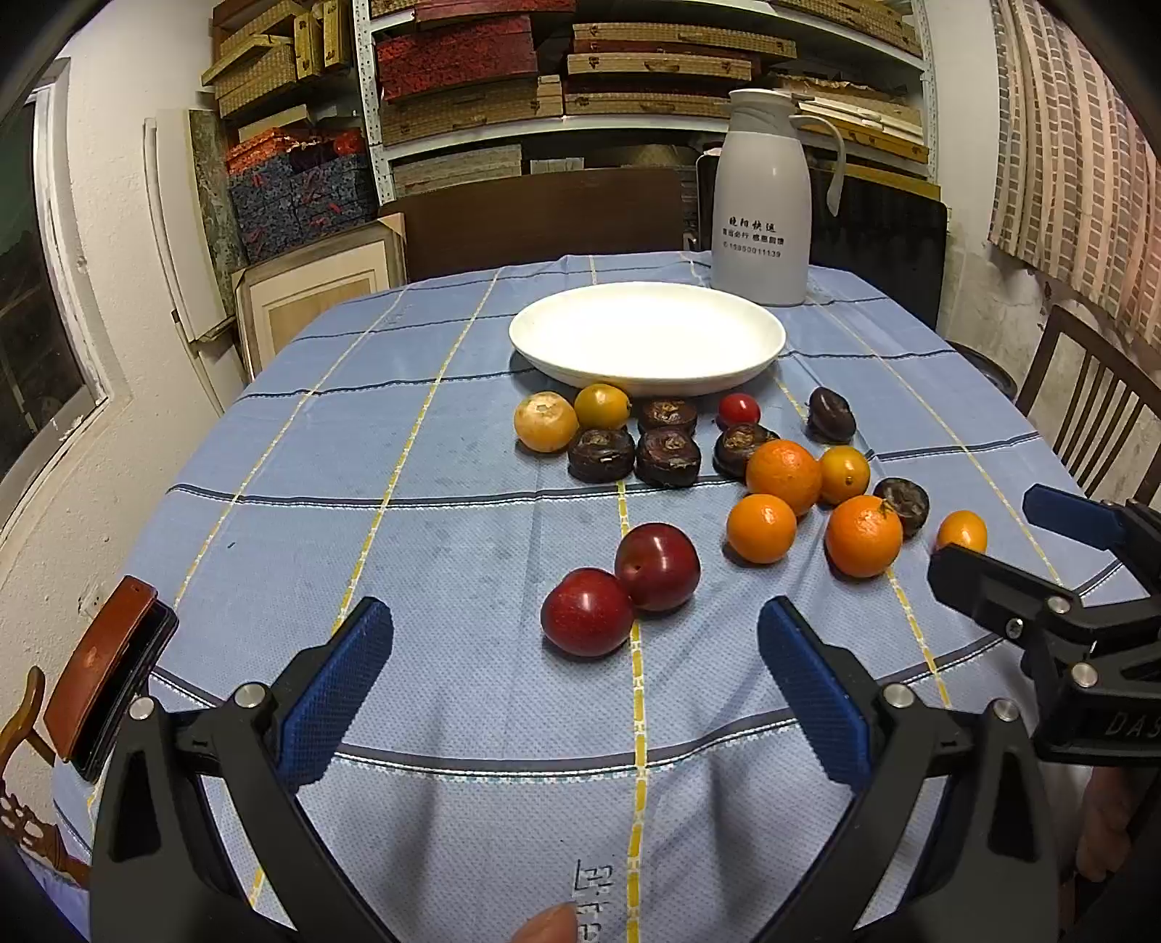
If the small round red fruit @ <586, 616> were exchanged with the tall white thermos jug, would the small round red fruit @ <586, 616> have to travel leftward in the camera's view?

No

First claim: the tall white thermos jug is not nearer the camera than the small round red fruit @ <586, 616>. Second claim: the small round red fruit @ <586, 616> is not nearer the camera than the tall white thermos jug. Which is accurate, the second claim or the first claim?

The first claim

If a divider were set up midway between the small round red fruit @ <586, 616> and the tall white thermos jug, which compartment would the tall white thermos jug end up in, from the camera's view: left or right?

Right

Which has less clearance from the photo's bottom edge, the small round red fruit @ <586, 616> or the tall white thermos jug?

The small round red fruit

